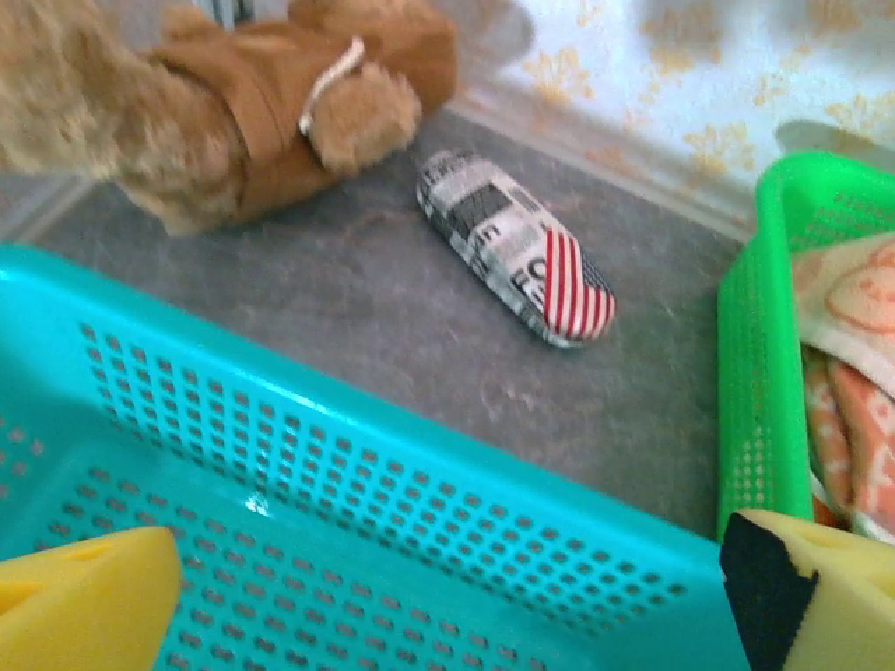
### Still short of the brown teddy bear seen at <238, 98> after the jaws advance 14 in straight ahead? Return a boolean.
False

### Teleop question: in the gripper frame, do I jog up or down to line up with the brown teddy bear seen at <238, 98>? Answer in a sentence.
It's up in the gripper's frame.

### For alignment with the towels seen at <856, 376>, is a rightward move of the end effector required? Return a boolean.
True

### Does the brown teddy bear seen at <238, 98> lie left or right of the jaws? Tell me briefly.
Confirmed: left.

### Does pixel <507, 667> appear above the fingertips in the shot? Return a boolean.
False.

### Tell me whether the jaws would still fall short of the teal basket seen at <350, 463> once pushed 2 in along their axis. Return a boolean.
True

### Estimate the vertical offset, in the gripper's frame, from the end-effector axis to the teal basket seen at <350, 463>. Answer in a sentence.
It's 2.5 in down.

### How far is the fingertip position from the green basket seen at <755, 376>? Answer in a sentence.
Distance is 10.6 in.

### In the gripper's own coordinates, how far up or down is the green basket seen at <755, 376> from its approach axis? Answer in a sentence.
Move the gripper 3.1 in down.

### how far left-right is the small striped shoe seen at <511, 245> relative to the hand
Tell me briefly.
1.5 in right, more or less.

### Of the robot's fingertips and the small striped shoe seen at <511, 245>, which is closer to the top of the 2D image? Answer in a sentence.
The small striped shoe seen at <511, 245> is closer to the top edge than the robot's fingertips.

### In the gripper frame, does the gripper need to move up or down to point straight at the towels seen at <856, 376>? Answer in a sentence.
Move down.

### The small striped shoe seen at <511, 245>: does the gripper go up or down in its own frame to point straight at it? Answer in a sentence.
It's down in the gripper's frame.

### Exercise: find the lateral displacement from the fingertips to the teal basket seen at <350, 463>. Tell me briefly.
1.5 in left.

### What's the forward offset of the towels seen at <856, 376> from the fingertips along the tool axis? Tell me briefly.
7.9 in in the pointing direction.

